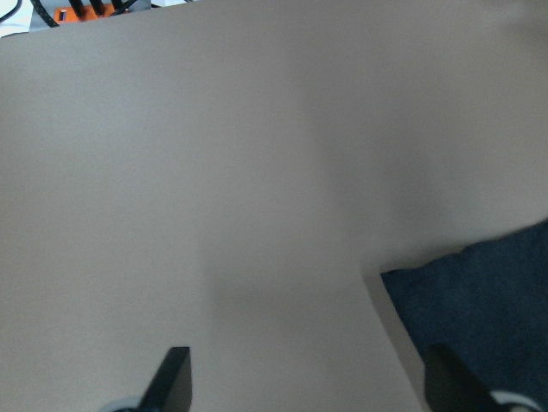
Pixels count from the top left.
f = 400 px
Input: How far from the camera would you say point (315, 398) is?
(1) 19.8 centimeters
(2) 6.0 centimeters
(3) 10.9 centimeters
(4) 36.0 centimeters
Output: 1
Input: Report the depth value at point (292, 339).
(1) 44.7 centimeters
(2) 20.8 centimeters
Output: 2
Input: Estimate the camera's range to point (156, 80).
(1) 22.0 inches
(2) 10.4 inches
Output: 2
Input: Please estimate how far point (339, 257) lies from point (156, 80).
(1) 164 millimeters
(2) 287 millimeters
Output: 1
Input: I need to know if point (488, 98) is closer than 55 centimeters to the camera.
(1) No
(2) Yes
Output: 2
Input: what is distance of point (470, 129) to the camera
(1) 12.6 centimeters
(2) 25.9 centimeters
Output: 2
